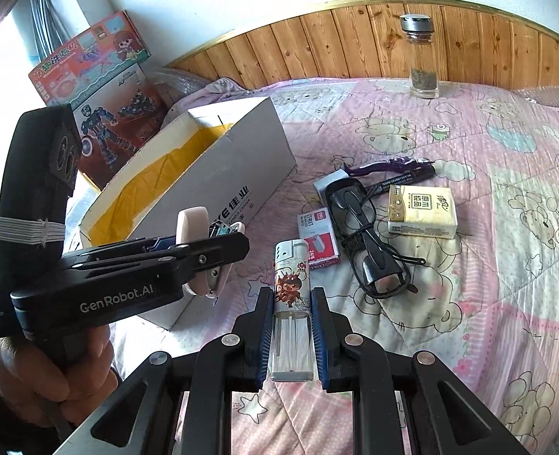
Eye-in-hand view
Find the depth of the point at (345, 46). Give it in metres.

Depth: 0.476 m.

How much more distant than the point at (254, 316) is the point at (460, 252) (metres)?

Roughly 0.097 m farther from the camera.

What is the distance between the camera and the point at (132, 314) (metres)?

Around 0.078 m.

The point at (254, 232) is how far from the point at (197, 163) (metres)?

Close to 0.119 m.

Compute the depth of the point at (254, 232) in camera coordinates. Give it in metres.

Roughly 0.309 m from the viewpoint.

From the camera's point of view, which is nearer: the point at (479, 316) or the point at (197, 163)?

The point at (479, 316) is closest.

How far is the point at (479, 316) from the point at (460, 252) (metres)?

Looks like 0.070 m.

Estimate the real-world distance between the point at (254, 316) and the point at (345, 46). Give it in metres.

They're about 0.662 m apart.

